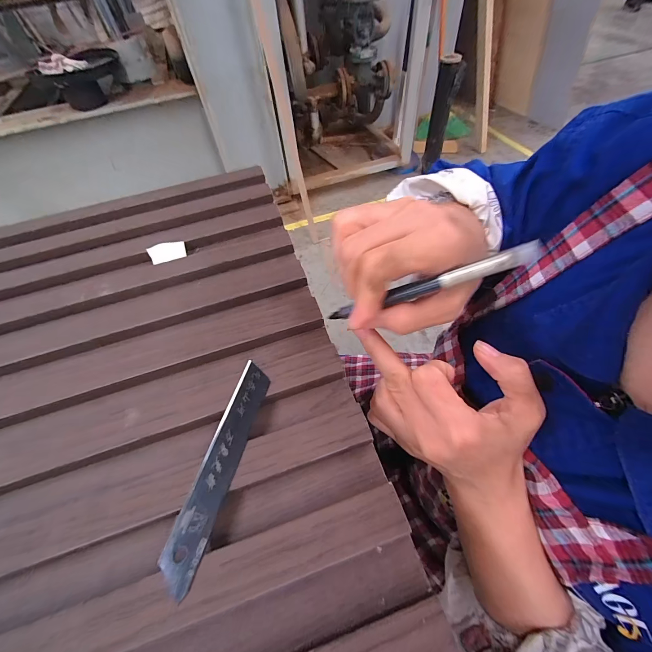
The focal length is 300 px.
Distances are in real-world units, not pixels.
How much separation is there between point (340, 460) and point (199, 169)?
6.413 ft

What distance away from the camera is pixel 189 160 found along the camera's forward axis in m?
1.639

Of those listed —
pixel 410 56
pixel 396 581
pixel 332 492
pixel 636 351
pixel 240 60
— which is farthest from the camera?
pixel 410 56

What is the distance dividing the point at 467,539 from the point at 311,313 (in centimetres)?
20.2

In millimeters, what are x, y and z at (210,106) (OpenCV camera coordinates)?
(-526, -1004, 1379)

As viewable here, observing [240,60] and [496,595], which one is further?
[240,60]

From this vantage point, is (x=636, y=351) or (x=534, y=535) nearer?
(x=636, y=351)

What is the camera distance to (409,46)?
1402mm

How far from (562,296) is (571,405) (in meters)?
0.077

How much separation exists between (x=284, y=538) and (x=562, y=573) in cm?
20.5

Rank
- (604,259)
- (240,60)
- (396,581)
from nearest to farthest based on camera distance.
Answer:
(396,581), (604,259), (240,60)

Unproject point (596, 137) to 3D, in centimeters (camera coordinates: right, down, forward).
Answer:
(19.0, -13.2, 21.2)

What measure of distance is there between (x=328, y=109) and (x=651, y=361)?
199.6 cm

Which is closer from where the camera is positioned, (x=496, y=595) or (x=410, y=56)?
(x=496, y=595)

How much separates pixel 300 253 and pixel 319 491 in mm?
1355

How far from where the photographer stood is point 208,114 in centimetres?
142.1

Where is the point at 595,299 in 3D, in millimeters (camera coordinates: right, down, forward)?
(177, -18, 199)

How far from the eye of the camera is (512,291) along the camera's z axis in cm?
26.7

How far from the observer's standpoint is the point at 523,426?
0.600 feet

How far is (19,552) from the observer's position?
0.129 m

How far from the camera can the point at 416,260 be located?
15.6 centimetres

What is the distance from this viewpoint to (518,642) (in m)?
0.199

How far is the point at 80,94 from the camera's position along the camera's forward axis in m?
1.179
